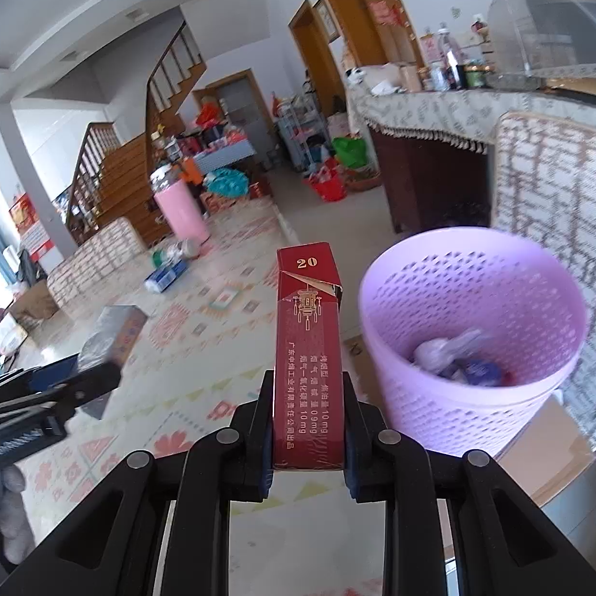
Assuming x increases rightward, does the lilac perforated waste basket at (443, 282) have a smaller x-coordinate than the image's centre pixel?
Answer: No
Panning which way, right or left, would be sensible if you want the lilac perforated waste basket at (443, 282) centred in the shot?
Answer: Right
